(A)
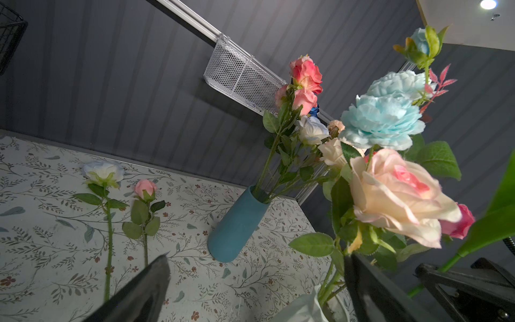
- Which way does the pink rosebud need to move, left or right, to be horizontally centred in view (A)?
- left
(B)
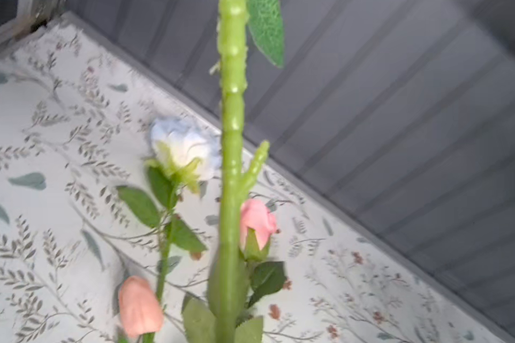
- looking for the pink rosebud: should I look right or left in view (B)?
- left
